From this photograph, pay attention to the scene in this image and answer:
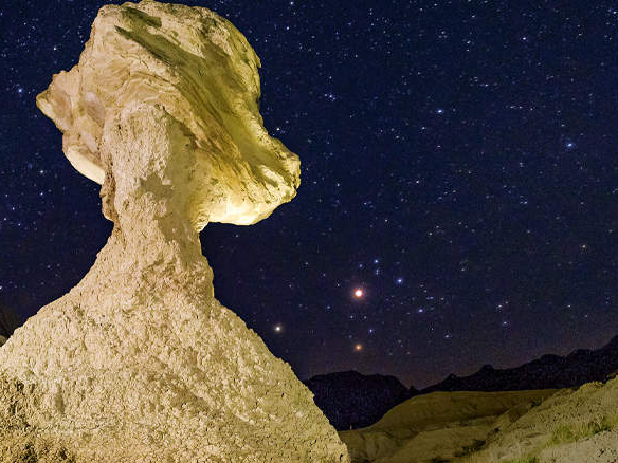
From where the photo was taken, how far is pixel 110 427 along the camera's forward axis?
16.7 ft

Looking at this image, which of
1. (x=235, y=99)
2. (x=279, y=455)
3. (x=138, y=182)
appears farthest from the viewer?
(x=235, y=99)

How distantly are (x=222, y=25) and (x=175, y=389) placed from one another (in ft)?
13.7

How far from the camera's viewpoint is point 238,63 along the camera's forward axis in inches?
297

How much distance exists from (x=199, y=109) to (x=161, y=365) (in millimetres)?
2588

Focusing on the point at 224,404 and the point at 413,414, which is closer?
the point at 224,404

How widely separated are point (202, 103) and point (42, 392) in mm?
3182

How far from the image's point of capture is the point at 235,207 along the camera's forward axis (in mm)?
7310

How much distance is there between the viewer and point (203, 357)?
5.75 meters

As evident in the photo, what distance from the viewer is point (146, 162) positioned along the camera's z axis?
6.28 metres

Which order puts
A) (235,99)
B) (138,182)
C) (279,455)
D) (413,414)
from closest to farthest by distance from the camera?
(279,455)
(138,182)
(235,99)
(413,414)

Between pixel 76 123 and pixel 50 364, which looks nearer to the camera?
pixel 50 364

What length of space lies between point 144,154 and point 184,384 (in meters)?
2.23

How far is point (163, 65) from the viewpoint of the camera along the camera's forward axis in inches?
253

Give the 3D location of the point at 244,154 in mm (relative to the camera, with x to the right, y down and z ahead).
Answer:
(-741, -866, 7332)

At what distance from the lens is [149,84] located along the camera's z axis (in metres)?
6.43

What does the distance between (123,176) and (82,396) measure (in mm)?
2163

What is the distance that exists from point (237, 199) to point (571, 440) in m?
6.68

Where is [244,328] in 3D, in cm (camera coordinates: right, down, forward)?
(-63, 89, 624)

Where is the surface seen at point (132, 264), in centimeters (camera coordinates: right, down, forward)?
(-169, 31, 615)

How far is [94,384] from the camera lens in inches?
212

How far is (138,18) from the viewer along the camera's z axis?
6.89m

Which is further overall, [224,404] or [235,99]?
[235,99]
